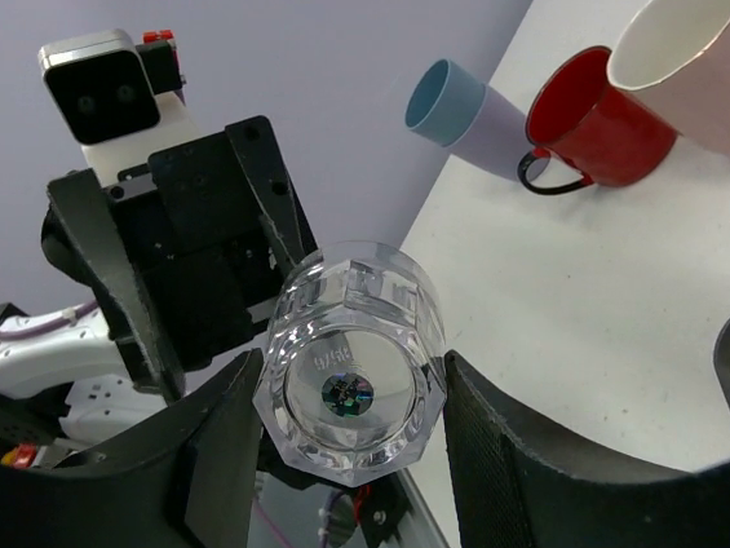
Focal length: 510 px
> Quick one: depth of point (x=469, y=80)? No need to be exact.
About 20 inches
> Quick one: depth of point (x=592, y=407)? No need to be exact.
About 15 inches
> Quick one: depth of point (x=543, y=61)? No need to be exact.
About 25 inches
> Quick one: depth of point (x=250, y=113)? No need to be exact.
About 29 inches
> Quick one: depth of point (x=607, y=233)? No need to be exact.
About 17 inches
> Quick one: depth of point (x=164, y=56)? No need to be exact.
About 9 inches
> Can you tell if point (x=40, y=153) is more than 15 inches away from the camera? Return a boolean.
True
